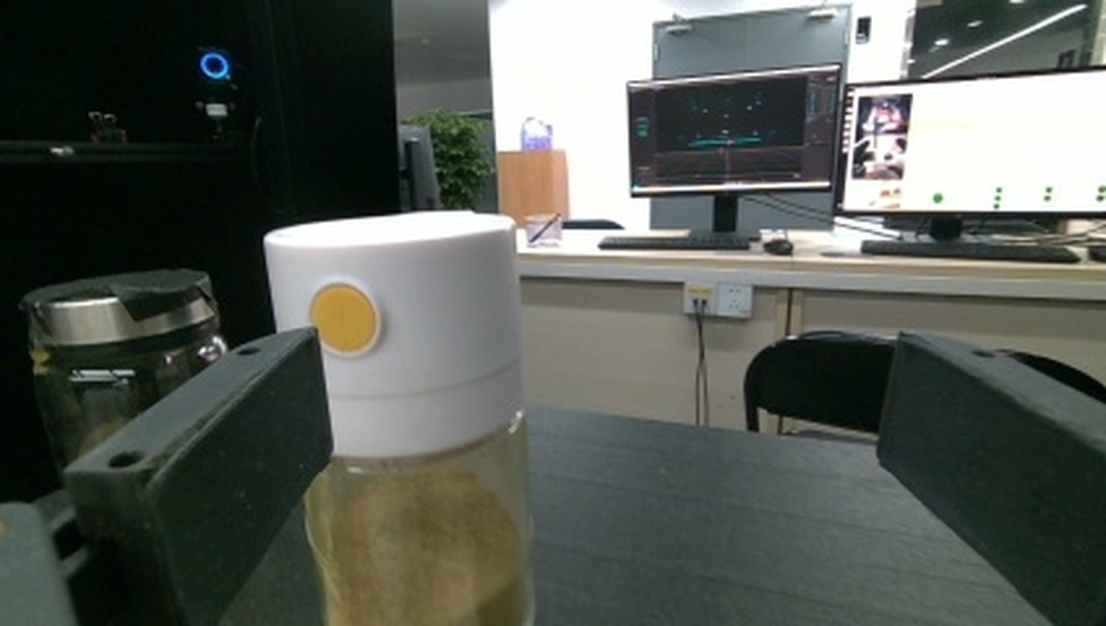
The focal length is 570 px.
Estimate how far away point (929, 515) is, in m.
0.225
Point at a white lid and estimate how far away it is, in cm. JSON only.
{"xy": [397, 280], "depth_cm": 11.3}
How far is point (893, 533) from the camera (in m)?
0.215
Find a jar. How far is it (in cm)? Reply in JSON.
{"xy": [123, 327], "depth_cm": 18.3}
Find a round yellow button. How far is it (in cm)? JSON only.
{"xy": [343, 309], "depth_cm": 11.4}
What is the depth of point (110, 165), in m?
1.161
